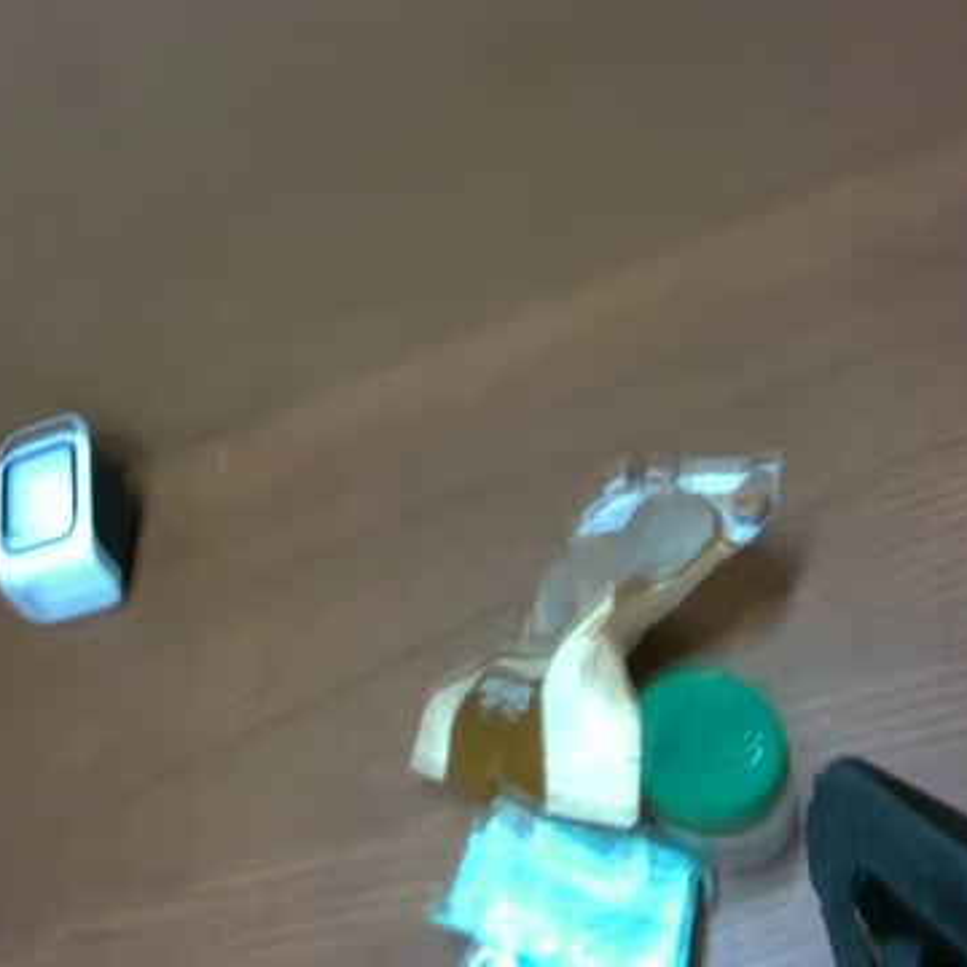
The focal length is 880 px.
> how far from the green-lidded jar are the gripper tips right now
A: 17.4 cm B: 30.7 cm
B
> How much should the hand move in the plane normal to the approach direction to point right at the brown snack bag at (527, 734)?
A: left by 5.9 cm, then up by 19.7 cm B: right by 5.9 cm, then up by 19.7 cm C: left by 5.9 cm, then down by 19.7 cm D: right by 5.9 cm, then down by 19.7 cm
D
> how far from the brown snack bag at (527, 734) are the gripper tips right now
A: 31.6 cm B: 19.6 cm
A
